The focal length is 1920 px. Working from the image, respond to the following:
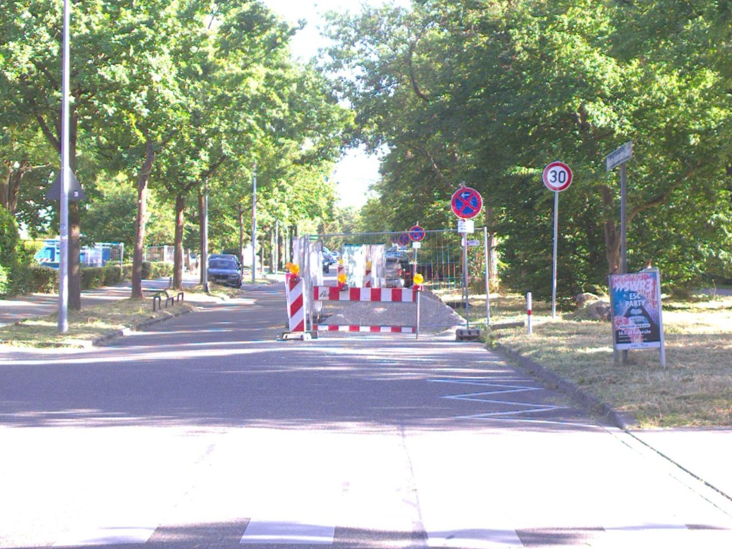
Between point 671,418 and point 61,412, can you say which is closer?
point 671,418

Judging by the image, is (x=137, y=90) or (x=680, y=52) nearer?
(x=680, y=52)

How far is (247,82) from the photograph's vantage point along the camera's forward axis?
187ft

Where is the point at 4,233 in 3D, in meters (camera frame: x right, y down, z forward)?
(-11.45, -1.27, 60.85)

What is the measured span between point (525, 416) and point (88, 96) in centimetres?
2629

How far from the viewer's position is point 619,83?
4285 cm

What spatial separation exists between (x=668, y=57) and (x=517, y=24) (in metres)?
4.46

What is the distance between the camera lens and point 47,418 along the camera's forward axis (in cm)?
1863

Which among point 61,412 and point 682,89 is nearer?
point 61,412

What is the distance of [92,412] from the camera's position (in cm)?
1903

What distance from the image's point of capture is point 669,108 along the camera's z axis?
43.7 meters

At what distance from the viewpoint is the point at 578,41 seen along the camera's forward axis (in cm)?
4320

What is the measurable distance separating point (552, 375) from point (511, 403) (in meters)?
4.75

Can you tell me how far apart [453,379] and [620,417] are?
19.3 ft

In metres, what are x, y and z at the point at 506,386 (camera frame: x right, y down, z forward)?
(1.64, 1.30, 22.42)

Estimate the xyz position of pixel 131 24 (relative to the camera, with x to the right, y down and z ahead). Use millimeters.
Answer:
(-5377, -5668, 44006)

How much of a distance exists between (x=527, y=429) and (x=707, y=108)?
91.9 feet

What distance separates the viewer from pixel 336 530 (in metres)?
10.6

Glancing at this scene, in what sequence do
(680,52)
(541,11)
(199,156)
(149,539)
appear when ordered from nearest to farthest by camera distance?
(149,539) < (680,52) < (541,11) < (199,156)

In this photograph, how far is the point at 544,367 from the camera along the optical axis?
26342mm

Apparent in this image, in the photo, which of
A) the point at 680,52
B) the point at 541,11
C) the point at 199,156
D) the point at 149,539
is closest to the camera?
the point at 149,539

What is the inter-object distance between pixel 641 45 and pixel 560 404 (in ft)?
66.8

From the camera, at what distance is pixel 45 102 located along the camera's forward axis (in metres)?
45.7
